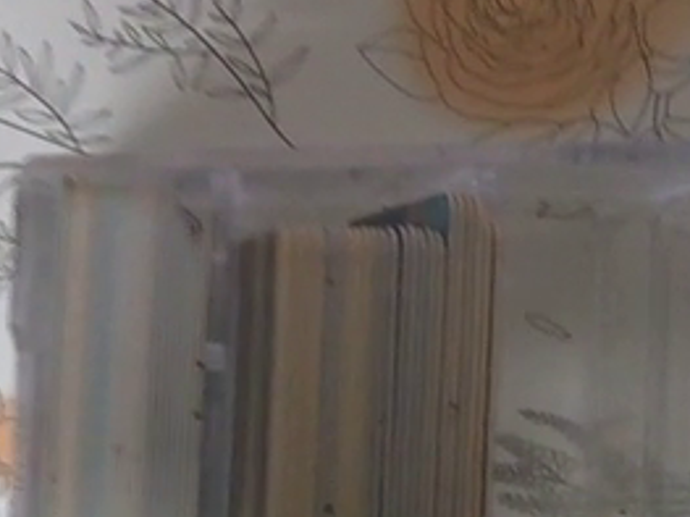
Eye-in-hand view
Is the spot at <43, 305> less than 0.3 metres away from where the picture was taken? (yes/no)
yes
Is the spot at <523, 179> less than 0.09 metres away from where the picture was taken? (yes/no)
no
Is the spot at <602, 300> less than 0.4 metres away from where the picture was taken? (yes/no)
yes
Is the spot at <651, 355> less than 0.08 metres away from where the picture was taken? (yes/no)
no
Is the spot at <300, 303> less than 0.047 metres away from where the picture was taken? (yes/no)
no
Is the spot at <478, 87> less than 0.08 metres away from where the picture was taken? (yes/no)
no
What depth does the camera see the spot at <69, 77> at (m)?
approx. 0.189 metres
